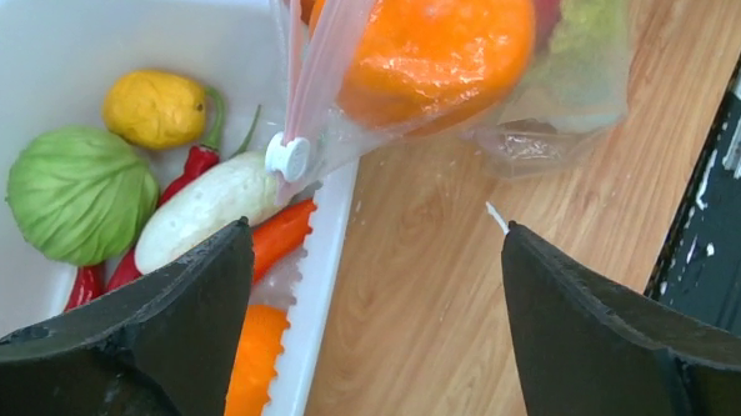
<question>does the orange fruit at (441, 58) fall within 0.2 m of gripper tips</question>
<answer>yes</answer>
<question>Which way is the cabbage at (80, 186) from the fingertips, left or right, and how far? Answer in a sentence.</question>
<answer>The side offset from the fingertips to the cabbage at (80, 186) works out to 0.199 m to the left.</answer>
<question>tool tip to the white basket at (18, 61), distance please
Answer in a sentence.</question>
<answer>From the end effector fingertips to the white basket at (18, 61) it is 0.339 m.</answer>
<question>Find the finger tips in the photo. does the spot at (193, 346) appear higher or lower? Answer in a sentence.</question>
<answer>In the photo, the spot at (193, 346) appears lower than the finger tips.</answer>
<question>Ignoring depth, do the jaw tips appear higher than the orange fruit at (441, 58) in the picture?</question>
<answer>No.</answer>
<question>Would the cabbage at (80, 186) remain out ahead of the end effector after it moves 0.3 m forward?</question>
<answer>no</answer>
